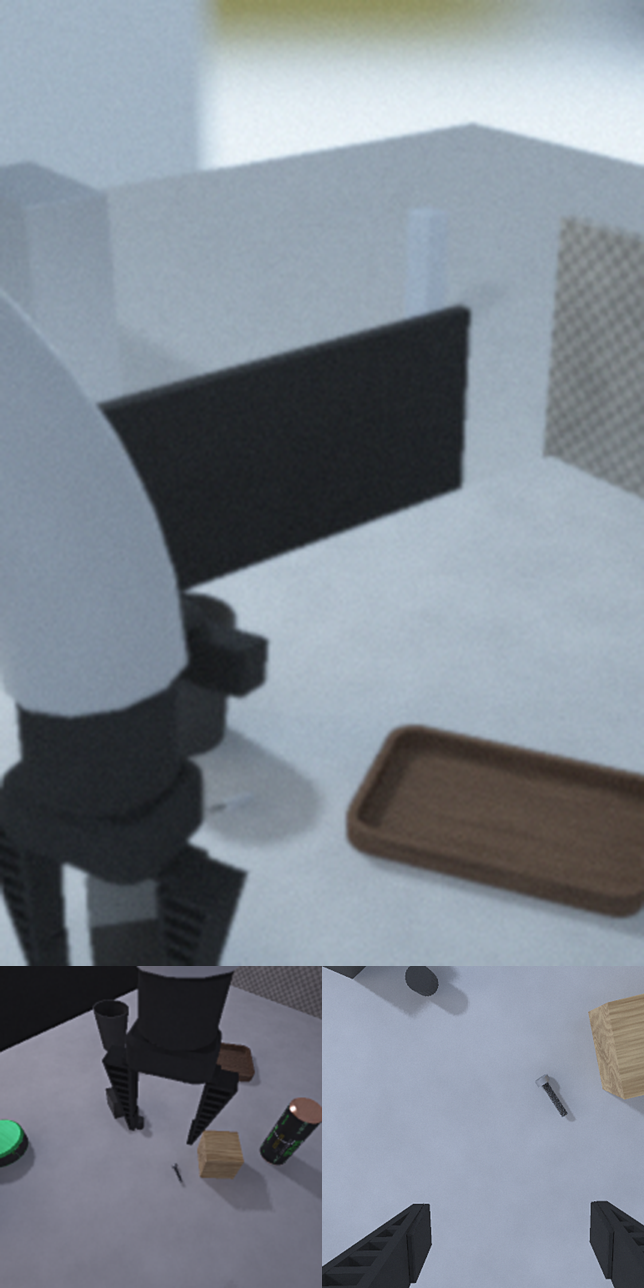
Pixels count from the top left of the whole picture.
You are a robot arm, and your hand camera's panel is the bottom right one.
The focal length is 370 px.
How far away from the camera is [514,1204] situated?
31.6 centimetres

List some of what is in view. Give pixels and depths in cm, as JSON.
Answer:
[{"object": "cap", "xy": [421, 979], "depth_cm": 26.3}, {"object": "bolt", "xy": [551, 1094], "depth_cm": 28.6}]

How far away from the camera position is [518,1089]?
29.5 cm

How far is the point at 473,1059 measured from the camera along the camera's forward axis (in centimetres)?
29.3

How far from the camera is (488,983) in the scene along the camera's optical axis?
281 millimetres

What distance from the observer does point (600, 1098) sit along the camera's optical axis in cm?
29.1

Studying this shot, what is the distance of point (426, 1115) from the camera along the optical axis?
306 millimetres

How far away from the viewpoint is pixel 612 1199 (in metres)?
0.308

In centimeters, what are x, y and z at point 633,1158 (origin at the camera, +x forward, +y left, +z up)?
(29.9, -12.5, -2.6)

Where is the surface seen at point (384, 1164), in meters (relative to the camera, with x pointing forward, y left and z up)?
(0.318, 0.080, -0.031)

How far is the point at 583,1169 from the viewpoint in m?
0.304
